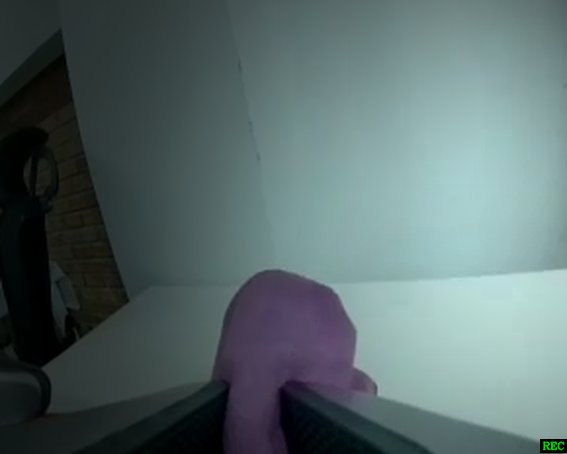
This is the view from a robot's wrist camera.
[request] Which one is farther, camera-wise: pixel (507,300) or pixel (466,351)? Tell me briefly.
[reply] Probably pixel (507,300).
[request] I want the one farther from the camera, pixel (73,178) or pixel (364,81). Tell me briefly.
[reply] Farther: pixel (73,178)
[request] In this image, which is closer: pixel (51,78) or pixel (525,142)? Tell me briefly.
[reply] Going with pixel (525,142).
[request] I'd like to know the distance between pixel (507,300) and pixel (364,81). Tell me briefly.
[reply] Roughly 0.436 m in a straight line.
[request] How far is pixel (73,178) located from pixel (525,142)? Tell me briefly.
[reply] It's about 1.206 m.
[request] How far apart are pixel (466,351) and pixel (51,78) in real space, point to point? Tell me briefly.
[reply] roughly 1.202 m
